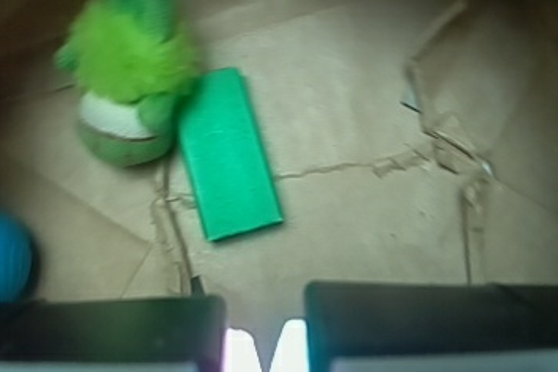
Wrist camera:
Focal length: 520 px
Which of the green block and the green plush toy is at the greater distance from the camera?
green block
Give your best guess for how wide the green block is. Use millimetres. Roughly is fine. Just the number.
29
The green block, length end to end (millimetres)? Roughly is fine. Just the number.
60
